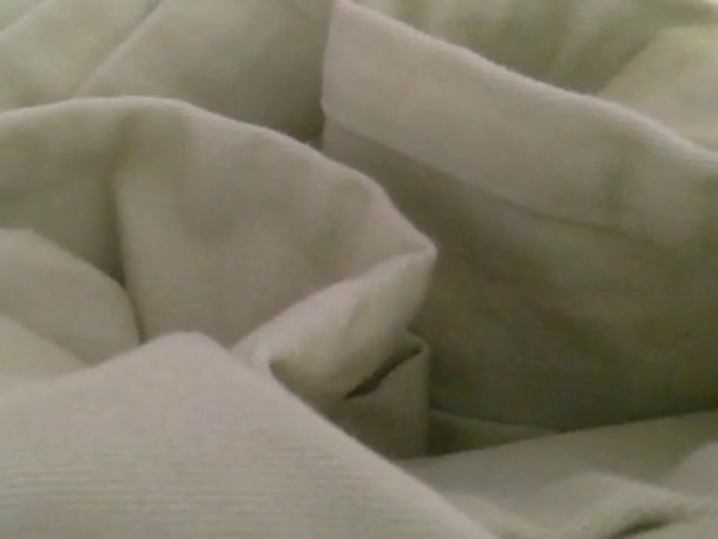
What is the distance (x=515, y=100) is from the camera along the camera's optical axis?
0.367ft

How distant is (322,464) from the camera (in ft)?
0.20

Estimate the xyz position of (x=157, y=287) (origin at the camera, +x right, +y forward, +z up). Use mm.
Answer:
(-31, 123, -3)

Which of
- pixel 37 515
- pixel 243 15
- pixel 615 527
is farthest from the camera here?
pixel 243 15

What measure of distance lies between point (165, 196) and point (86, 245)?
0.054 ft

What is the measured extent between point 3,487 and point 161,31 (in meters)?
0.09

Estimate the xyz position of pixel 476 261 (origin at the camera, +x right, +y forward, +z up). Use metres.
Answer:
(0.019, 0.129, 0.001)

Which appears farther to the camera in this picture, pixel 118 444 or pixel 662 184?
pixel 662 184

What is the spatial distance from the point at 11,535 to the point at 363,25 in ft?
0.28

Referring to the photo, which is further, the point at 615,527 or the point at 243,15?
the point at 243,15

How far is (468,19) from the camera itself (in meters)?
0.13

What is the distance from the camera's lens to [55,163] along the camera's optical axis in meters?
0.12

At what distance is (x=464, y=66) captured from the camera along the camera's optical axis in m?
0.11

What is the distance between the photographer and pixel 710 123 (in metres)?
0.12

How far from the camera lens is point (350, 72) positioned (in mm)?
122

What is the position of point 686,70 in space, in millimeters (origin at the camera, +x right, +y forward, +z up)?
(50, 126, 31)

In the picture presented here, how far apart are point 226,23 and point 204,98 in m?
0.01

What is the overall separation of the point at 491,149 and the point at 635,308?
3.3 centimetres

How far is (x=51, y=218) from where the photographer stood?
0.12 metres

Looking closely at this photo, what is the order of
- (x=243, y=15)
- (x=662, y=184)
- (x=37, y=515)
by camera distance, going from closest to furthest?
1. (x=37, y=515)
2. (x=662, y=184)
3. (x=243, y=15)

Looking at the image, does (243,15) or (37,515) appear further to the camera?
(243,15)

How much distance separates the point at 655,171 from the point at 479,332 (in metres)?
0.04

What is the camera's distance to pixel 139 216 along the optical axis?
0.12 metres
